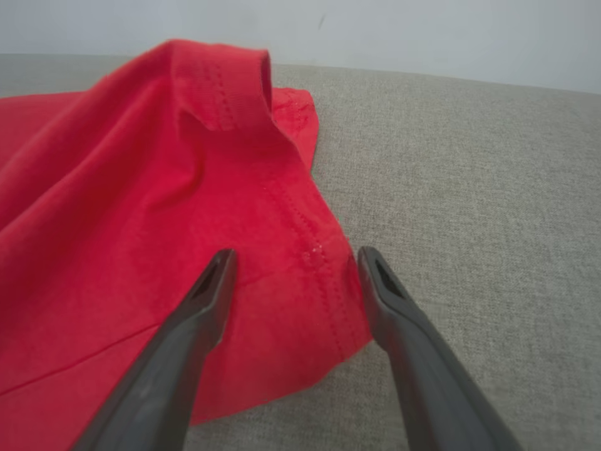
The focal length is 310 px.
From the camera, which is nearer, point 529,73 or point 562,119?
point 562,119

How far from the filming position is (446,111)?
0.715ft

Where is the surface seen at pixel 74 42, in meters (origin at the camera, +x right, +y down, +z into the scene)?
(-0.356, -0.288, 0.475)

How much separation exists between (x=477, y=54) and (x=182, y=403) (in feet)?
1.511

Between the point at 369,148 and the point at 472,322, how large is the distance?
112mm

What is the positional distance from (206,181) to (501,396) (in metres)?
0.132

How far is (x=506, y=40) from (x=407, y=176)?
1.053ft

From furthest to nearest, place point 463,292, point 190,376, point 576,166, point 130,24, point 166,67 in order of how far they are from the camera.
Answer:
point 130,24
point 576,166
point 463,292
point 166,67
point 190,376

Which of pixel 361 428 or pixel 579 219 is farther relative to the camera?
pixel 579 219

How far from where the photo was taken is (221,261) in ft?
0.323

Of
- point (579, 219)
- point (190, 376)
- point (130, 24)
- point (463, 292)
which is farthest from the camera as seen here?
point (130, 24)

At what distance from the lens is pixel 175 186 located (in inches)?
4.59

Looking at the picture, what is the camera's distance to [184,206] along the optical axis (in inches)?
4.71

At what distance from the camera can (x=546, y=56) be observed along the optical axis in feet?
1.148

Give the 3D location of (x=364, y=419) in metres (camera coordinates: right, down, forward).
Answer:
(0.022, 0.066, 0.103)

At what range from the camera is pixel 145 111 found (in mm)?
98

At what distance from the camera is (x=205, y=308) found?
0.266 feet

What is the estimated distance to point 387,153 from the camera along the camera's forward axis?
183 mm

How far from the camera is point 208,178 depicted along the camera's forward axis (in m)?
0.117

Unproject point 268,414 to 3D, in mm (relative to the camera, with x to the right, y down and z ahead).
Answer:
(-11, 64, 104)

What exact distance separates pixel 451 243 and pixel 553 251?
48mm
